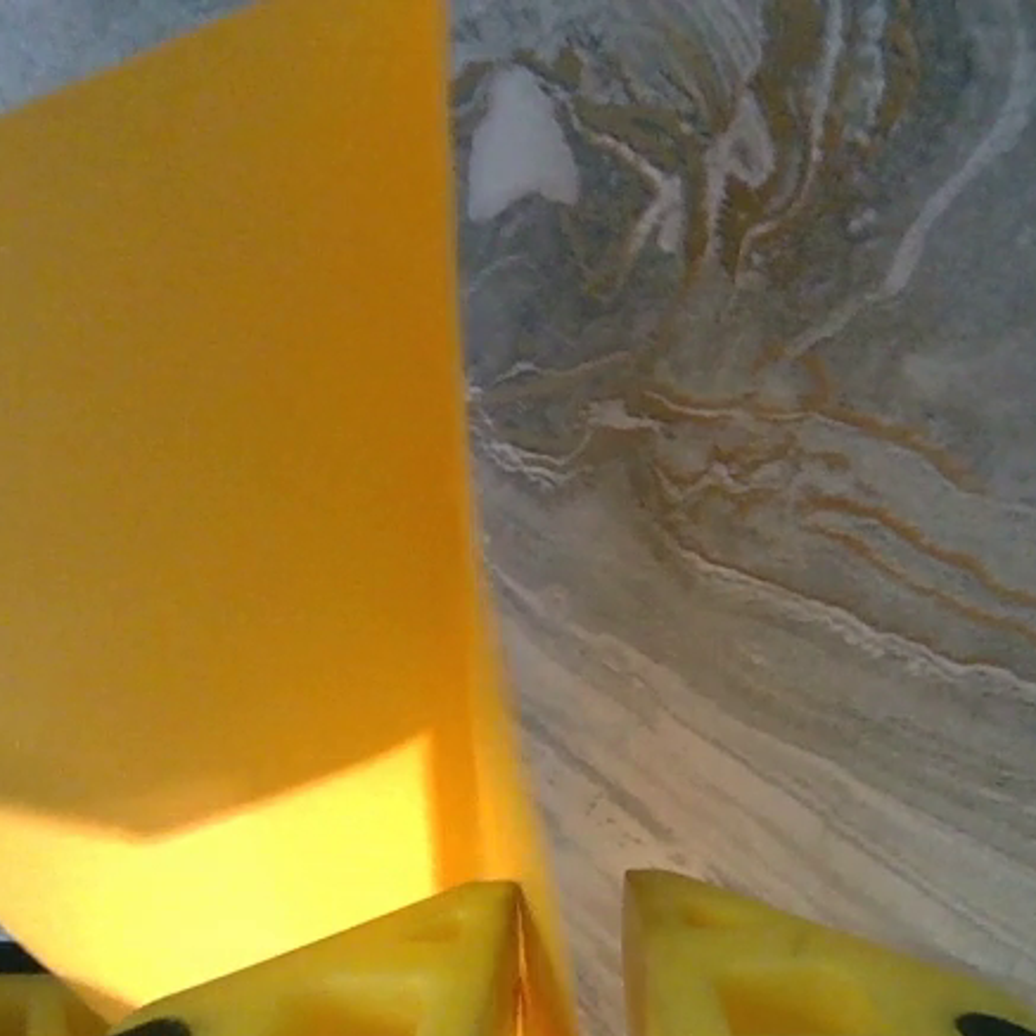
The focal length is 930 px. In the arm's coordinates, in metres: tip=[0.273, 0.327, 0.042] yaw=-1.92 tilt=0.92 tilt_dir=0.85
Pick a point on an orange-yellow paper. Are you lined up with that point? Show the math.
Orange-yellow paper: pixel (145, 650)
Where the gripper would land, going straight down: (727, 850)
Error right in the image ≈ -0.081 m
Error up in the image ≈ 0.017 m
Image right, in the arm's axes = (cos(yaw), sin(yaw)) = (cos(-1.92), sin(-1.92)) = (-0.342, -0.940)
Image up, in the arm's axes = (-sin(yaw), cos(yaw)) = (0.940, -0.342)
Move = error right × image right + error up × image up = -0.081 × (-0.342, -0.940) + 0.017 × (0.940, -0.342) = (0.044, 0.070) m
New position = tip + move = (0.273, 0.327) + (0.044, 0.070) = (0.317, 0.397) m
Distance to move = √(0.044² + 0.070²) = 0.083 m
Lined up (within 0.02 m)? 0.083 ≥ 0.02, so no
